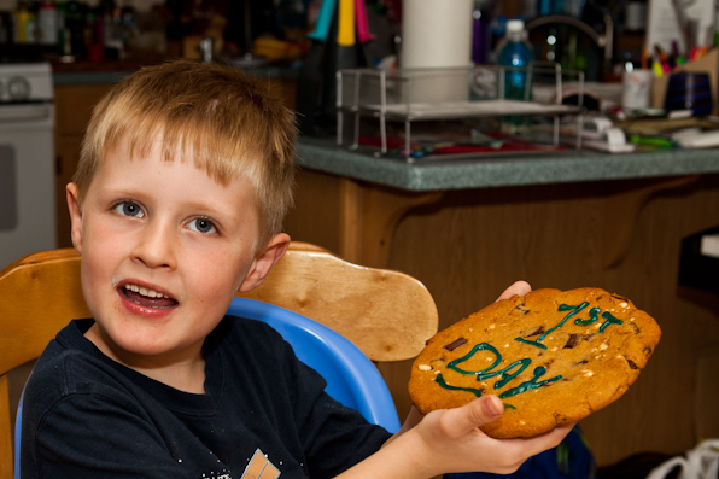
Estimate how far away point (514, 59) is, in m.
2.307
